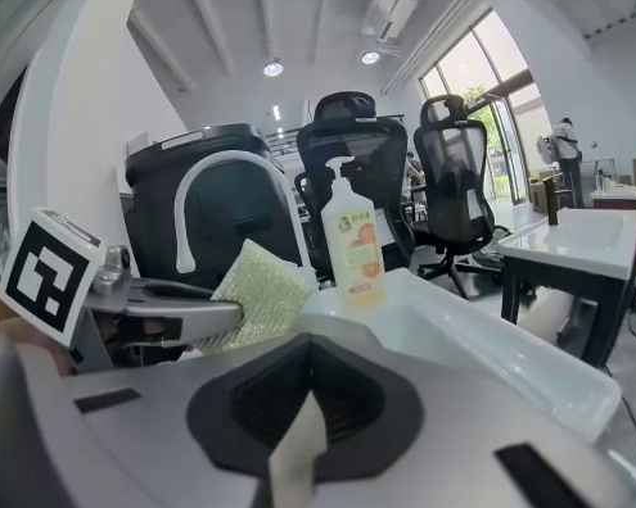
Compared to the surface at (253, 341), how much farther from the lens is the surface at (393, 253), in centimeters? 62.7 centimetres.
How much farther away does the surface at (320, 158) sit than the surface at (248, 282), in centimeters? 47.2 centimetres.
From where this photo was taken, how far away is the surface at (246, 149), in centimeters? 55.2 centimetres.
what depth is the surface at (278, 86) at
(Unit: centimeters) 402.4 centimetres.
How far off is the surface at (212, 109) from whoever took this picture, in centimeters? 392.1 centimetres.
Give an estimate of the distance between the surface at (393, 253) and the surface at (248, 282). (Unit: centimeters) 73.8 centimetres.
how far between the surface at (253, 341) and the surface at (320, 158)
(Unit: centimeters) 64.9 centimetres.
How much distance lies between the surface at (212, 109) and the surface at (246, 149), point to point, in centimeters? 540.9 centimetres.
